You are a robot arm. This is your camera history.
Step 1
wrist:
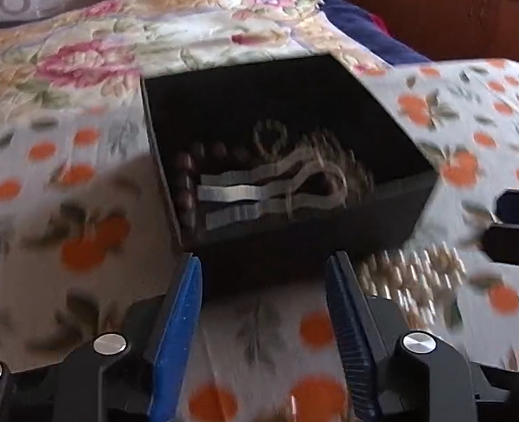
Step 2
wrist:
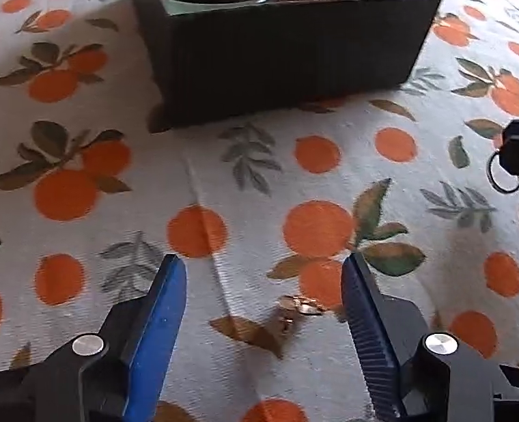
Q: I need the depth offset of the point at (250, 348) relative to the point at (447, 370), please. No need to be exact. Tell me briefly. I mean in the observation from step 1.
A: It's 0.12 m farther away.
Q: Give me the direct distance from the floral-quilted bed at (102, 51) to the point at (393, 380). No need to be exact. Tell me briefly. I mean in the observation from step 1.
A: Around 1.12 m.
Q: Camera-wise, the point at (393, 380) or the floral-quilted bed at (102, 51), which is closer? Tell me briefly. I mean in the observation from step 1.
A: The point at (393, 380), it seems.
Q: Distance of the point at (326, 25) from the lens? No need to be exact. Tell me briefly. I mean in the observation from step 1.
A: I'd estimate 1.14 m.
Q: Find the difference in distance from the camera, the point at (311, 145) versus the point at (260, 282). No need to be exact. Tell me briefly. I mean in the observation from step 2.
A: 0.04 m more distance.
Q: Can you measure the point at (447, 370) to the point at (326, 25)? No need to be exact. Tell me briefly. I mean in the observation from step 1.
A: Best guess: 1.23 m.
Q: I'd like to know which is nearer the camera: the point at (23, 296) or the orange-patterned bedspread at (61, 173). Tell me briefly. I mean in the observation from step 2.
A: The point at (23, 296).
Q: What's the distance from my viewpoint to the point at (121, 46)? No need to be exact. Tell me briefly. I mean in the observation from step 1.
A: That's 1.01 m.
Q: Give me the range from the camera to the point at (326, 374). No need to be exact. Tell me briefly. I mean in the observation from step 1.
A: Looks like 0.18 m.
